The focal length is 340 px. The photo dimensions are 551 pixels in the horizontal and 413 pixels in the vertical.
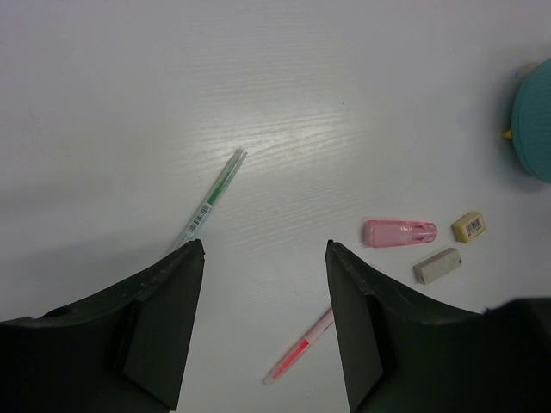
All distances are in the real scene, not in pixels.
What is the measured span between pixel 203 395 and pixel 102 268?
140mm

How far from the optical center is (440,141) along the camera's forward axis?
353mm

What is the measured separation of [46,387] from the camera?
55mm

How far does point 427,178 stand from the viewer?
0.352m

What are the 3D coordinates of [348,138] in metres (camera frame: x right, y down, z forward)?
(0.065, -0.064, 0.316)

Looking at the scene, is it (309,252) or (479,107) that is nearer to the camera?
(309,252)

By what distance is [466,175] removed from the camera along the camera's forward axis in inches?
14.55

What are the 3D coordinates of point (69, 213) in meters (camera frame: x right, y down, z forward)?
(-0.152, 0.005, 0.243)

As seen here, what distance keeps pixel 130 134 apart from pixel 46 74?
66 mm

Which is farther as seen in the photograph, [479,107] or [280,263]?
[479,107]

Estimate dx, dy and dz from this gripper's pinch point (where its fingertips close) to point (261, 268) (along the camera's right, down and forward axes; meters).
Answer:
(-0.009, 0.036, 0.148)

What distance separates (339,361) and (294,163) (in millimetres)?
201

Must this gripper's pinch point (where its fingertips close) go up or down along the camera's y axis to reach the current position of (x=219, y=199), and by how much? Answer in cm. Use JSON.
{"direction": "up", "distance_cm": 2.5}

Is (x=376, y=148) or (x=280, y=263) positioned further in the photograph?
(x=376, y=148)

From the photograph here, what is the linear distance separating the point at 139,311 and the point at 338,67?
0.936 feet

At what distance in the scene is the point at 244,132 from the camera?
28.2 cm

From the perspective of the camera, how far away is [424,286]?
0.362 meters

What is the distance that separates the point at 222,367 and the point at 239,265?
91 mm

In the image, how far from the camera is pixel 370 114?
322 mm

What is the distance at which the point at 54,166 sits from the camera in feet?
0.779

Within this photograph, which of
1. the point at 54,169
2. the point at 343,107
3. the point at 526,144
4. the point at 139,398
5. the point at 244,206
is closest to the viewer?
the point at 139,398

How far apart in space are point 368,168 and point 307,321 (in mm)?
157

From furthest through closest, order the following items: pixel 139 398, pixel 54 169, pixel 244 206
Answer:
pixel 244 206 > pixel 54 169 > pixel 139 398

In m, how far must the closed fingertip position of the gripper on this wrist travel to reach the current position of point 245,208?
0.141

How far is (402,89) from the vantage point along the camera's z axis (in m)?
0.331

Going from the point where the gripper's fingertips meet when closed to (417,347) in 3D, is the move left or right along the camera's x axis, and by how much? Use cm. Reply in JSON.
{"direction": "right", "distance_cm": 3.0}

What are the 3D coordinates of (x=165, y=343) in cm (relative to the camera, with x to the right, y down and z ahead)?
(-3.4, 4.1, 10.1)
